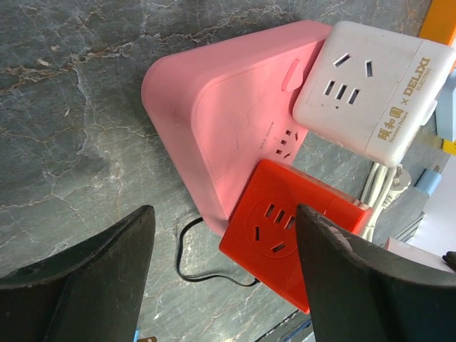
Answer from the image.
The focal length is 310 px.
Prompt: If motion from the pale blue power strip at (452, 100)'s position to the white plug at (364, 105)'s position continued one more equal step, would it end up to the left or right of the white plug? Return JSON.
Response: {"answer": "left"}

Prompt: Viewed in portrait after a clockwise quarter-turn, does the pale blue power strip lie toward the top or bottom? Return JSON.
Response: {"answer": "bottom"}

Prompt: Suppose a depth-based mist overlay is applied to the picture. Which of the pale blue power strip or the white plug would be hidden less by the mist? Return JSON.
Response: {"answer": "the white plug"}

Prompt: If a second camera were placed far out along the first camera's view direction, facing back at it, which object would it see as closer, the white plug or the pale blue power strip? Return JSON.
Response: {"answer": "the pale blue power strip"}

